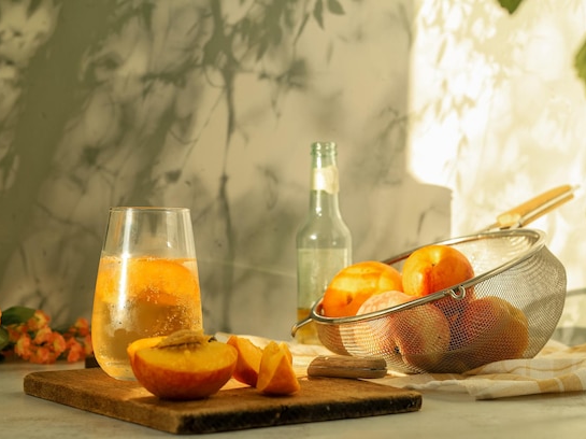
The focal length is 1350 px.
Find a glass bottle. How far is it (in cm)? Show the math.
Pixel: (319, 237)
Opposite edges: (309, 342), (330, 142)
Span in the image = sqrt((330 - 309)^2 + (342 - 142)^2) = 201 px
Actual span: about 20.8 cm
Distance from the camera = focal length * actual span / span in the image = 1350 * 20.8 / 201 = 139.7 cm
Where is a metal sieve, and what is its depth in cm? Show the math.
Pixel: (467, 339)
Opposite edges: (293, 333), (566, 277)
Span in the image = sqrt((566 - 293)^2 + (333 - 277)^2) = 279 px
Actual span: about 24.4 cm
Distance from the camera = focal length * actual span / span in the image = 1350 * 24.4 / 279 = 118.1 cm
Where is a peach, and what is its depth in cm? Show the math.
Pixel: (182, 365)
Opposite edges: (130, 364), (234, 366)
Span in the image = sqrt((234 - 130)^2 + (366 - 364)^2) = 104 px
Actual span: about 7.3 cm
Distance from the camera = focal length * actual span / span in the image = 1350 * 7.3 / 104 = 94.8 cm
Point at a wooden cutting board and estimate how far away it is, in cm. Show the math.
Pixel: (220, 404)
Opposite edges: (24, 387), (417, 407)
Span in the image = sqrt((417 - 24)^2 + (407 - 387)^2) = 394 px
Actual span: about 28.0 cm
Distance from the camera = focal length * actual span / span in the image = 1350 * 28.0 / 394 = 95.9 cm
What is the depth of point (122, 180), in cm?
141.3
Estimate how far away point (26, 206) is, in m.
1.363
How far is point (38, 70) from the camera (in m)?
1.371
